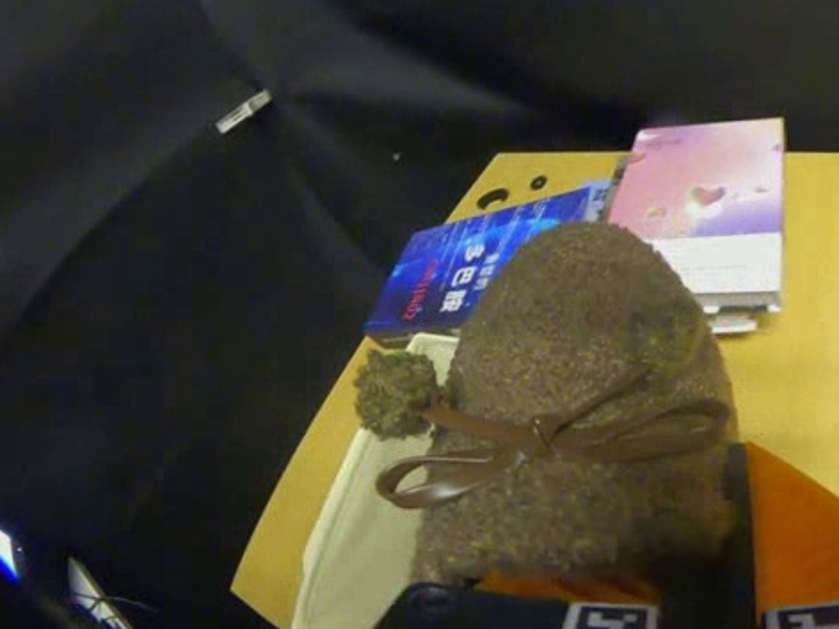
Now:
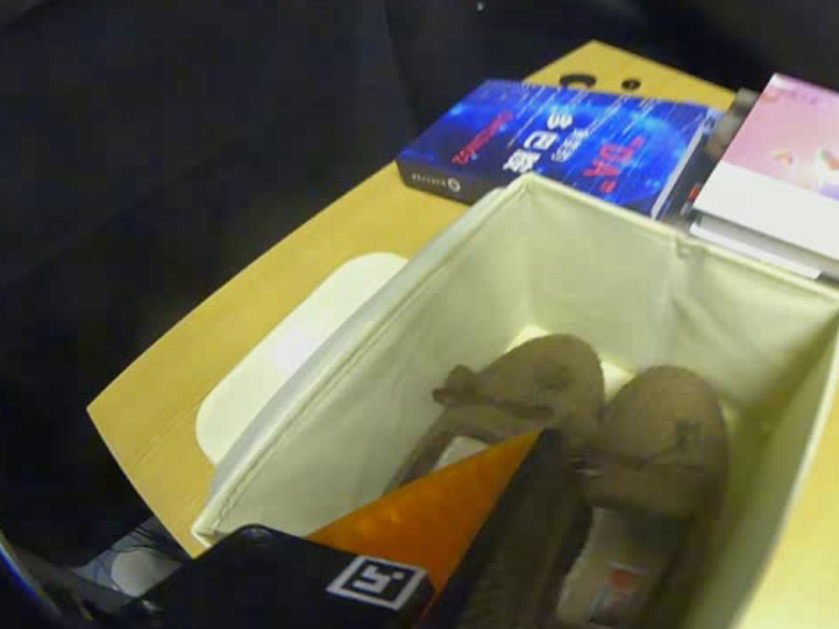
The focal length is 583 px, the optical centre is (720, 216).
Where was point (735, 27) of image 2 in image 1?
[614, 90]
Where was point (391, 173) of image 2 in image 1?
[368, 343]
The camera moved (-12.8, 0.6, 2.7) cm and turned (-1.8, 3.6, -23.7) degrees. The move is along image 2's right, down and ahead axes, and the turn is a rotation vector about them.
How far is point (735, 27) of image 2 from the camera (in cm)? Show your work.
In image 1: (614, 90)
Lens distortion: too large to triangulate
Estimated depth ~ 73.0 cm
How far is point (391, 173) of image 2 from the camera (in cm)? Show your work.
In image 1: (368, 343)
Lens distortion: too large to triangulate
Estimated depth ~ 54.0 cm
